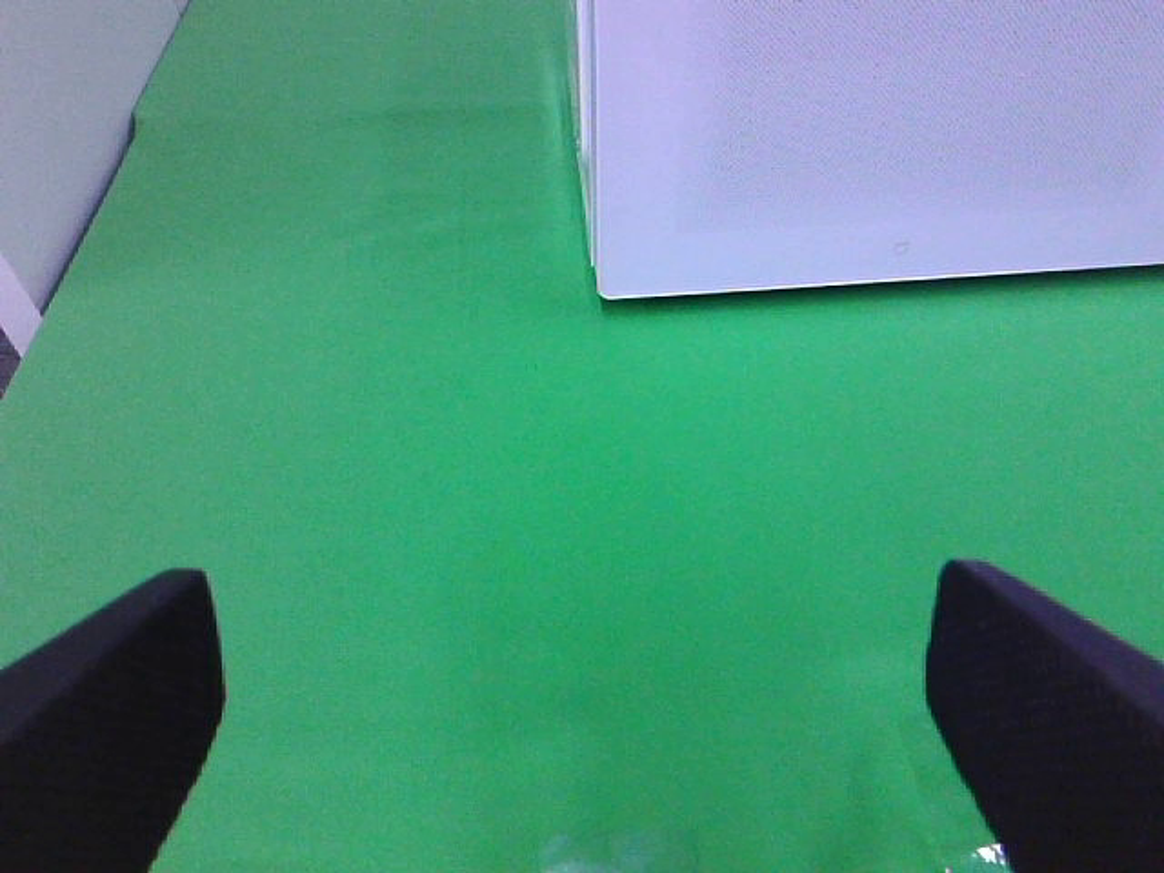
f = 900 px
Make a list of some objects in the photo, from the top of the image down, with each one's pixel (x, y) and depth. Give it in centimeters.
- white box: [73, 73]; 62.2 cm
- white box: [724, 144]; 45.4 cm

